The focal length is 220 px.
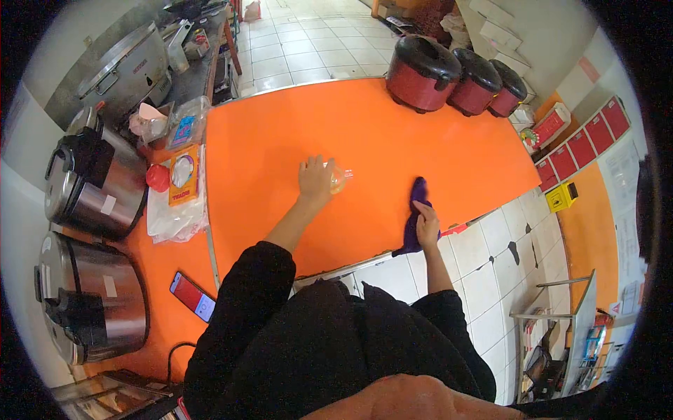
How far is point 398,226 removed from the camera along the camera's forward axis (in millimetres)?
603

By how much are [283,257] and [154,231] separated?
0.467 m

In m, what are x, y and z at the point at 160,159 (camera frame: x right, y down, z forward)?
(-0.568, -0.173, 0.575)

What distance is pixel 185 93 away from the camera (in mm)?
733

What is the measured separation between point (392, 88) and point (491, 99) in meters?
0.572

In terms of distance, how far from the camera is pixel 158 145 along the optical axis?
1.859ft

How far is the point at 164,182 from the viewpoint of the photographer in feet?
1.860

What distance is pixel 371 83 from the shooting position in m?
0.770

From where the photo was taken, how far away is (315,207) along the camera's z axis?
0.468 metres

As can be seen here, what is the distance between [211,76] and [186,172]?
63.4cm

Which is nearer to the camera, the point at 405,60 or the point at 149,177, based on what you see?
the point at 149,177

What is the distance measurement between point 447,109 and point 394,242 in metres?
0.673

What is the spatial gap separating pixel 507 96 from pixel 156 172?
1654 millimetres

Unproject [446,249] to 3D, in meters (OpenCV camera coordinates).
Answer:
(0.967, 0.321, 1.484)

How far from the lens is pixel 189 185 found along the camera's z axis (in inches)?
22.23

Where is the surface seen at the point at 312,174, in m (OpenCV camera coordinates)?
(-0.026, -0.078, 0.484)

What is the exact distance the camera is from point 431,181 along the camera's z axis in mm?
897

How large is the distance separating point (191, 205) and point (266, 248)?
34.3 cm

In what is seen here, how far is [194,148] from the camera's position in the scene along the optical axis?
1.975ft
